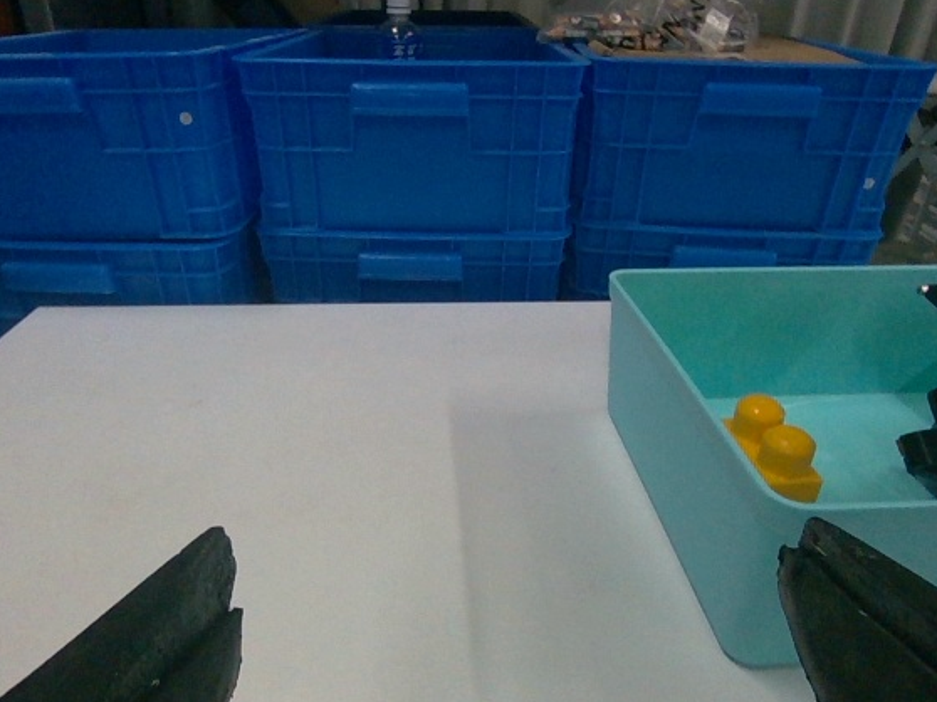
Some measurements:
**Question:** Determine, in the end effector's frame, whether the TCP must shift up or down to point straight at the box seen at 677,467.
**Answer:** down

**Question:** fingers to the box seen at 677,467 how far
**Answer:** 0.262 meters

